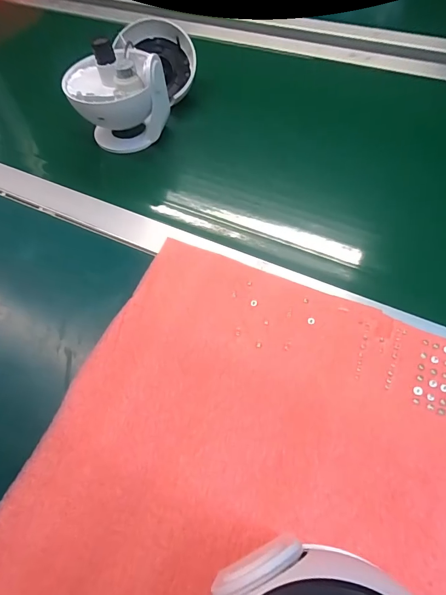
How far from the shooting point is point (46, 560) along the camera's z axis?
24.0 cm

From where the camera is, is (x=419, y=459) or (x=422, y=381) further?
(x=422, y=381)

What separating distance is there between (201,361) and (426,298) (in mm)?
762

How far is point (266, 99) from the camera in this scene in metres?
0.64

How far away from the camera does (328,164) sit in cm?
72.6

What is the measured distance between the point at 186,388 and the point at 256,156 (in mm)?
551

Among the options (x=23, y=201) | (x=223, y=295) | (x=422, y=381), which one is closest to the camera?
(x=422, y=381)

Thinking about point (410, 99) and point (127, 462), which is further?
point (410, 99)

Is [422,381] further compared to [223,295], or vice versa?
[223,295]

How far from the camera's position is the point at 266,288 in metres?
0.34

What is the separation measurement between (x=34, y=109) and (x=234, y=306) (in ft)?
4.00

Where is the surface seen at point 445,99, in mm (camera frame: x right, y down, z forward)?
(381, -339, 620)

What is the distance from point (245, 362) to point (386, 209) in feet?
2.19

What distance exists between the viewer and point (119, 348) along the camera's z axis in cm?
31.5

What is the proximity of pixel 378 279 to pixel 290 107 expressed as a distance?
1.460 feet

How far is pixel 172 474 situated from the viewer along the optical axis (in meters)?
0.26

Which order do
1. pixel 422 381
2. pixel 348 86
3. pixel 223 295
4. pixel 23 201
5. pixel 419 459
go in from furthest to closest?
pixel 348 86 → pixel 23 201 → pixel 223 295 → pixel 422 381 → pixel 419 459

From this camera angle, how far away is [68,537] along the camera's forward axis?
246mm

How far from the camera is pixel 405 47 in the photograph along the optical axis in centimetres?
59.0

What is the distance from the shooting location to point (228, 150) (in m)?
0.69

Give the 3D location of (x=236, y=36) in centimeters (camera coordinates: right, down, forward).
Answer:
(2.3, -43.3, 59.9)

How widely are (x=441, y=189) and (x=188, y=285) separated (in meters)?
0.68

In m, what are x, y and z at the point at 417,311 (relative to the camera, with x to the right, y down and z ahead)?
(0.472, 0.034, 0.879)
